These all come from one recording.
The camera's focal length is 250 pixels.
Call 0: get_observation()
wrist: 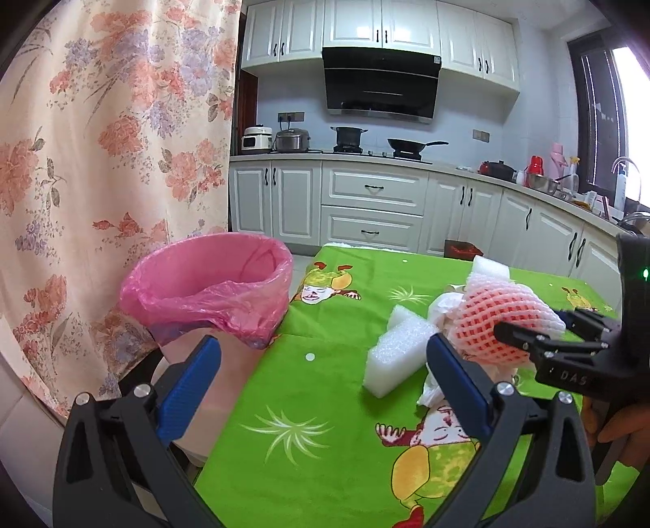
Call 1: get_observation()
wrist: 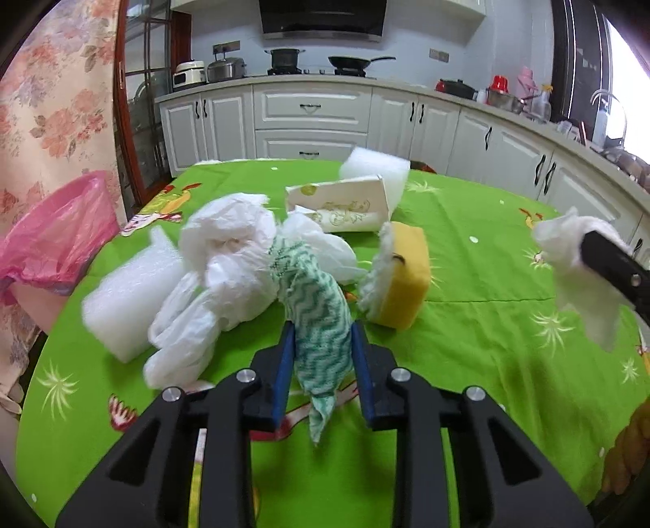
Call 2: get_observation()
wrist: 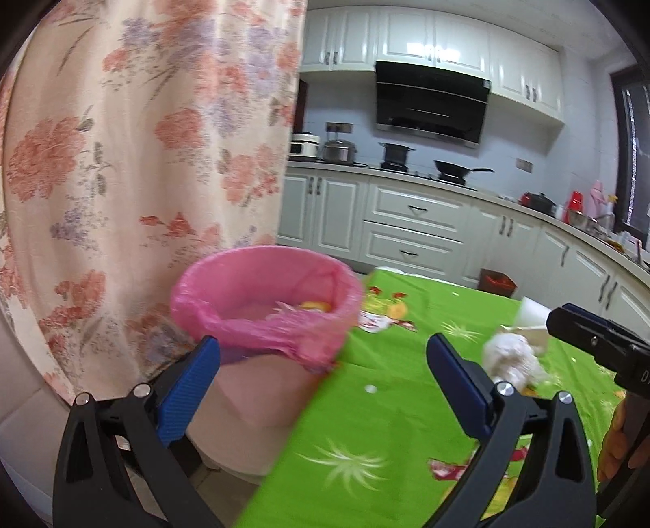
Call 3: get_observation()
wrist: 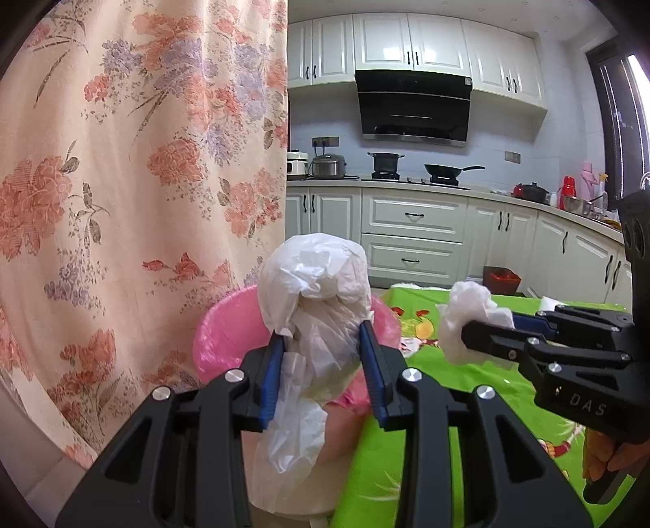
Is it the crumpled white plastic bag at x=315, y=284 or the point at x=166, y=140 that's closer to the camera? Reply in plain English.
The crumpled white plastic bag at x=315, y=284, by the look of it.
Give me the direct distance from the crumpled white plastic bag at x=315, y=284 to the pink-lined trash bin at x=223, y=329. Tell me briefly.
Approximately 10.6 in.
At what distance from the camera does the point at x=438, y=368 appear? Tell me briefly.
Roughly 11.7 in.
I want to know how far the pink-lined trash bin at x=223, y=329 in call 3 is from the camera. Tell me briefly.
12.7 in.
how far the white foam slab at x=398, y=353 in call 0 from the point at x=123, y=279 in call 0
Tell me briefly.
Looks like 17.8 in.
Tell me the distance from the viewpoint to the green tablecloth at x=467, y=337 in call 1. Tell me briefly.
Roughly 6.2 in.
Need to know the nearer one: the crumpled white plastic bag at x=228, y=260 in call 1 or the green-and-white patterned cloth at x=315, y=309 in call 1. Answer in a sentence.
I'd say the green-and-white patterned cloth.
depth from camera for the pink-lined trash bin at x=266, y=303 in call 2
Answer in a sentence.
The depth is 17.7 in.
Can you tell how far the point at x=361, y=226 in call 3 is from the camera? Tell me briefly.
68.4 in from the camera.
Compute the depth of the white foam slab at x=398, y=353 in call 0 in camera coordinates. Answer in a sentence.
The white foam slab at x=398, y=353 in call 0 sits about 8.4 in away.
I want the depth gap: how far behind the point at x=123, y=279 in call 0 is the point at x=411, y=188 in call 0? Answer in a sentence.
I'd say 48.4 in.
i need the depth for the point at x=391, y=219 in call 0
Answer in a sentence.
It's 66.8 in away.
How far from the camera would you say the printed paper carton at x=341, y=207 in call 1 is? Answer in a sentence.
It's 8.8 in away.
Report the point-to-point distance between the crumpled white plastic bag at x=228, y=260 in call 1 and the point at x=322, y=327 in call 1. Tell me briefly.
Around 2.8 in.
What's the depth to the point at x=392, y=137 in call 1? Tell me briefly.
Estimated at 55.4 in.
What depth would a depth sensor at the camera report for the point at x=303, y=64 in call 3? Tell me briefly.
Depth: 61.8 in.
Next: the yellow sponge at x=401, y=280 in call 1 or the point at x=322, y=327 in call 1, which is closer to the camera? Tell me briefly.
The point at x=322, y=327 in call 1, I think.
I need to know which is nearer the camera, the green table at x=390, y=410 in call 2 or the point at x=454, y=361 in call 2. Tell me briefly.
Closer: the point at x=454, y=361 in call 2
